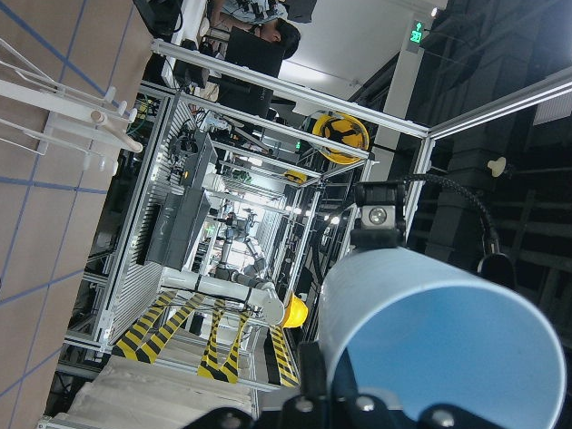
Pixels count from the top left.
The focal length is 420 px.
| depth at the spot at pixel (49, 169) | 849 mm |
| foreground pick, the spot at pixel (432, 362) vs the spot at pixel (541, 337) | the spot at pixel (541, 337) |
| far object the spot at pixel (30, 269) vs the spot at pixel (231, 41) | the spot at pixel (231, 41) |
| depth at the spot at pixel (33, 304) | 956 mm |
| range to the spot at pixel (183, 171) | 2265 mm |
